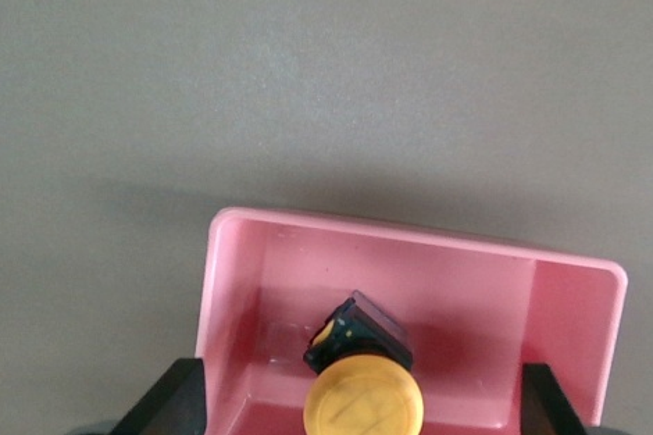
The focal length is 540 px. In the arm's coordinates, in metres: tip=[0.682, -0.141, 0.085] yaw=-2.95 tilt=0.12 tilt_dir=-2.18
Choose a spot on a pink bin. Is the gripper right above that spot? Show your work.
Pink bin: pixel (485, 309)
Where the gripper would land: (367, 358)
Error right in the picture: about 0.057 m
Error up in the picture: about -0.005 m (measured parallel to the ground, though from here the point appears above the landing spot)
Picture right, in the arm's axes = (cos(yaw), sin(yaw)) = (cos(-2.95), sin(-2.95)) = (-0.982, -0.190)
Picture up, in the arm's axes = (-sin(yaw), cos(yaw)) = (0.190, -0.982)
Move = error right * picture right + error up * picture up = 0.057 * (-0.982, -0.190) + (-0.005) * (0.190, -0.982) = (-0.057, -0.006) m
New position = tip + move = (0.682, -0.141) + (-0.057, -0.006) = (0.625, -0.147) m
Length of the move = sqrt((-0.057)^2 + (-0.006)^2) = 0.057 m
Lined up (within 0.02 m)? 0.057 >= 0.02, so no
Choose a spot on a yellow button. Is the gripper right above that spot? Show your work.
Yellow button: pixel (364, 407)
Where the gripper would land: (367, 358)
Error right in the picture: about -0.002 m
Error up in the picture: about -0.014 m
Picture right, in the arm's axes = (cos(yaw), sin(yaw)) = (cos(-2.95), sin(-2.95)) = (-0.982, -0.190)
Picture up, in the arm's axes = (-sin(yaw), cos(yaw)) = (0.190, -0.982)
Move = error right * picture right + error up * picture up = -0.002 * (-0.982, -0.190) + (-0.014) * (0.190, -0.982) = (-0.001, 0.014) m
New position = tip + move = (0.682, -0.141) + (-0.001, 0.014) = (0.681, -0.127) m
Length of the move = sqrt((-0.001)^2 + 0.014^2) = 0.014 m
Lined up (within 0.02 m)? 0.014 < 0.02, so yes
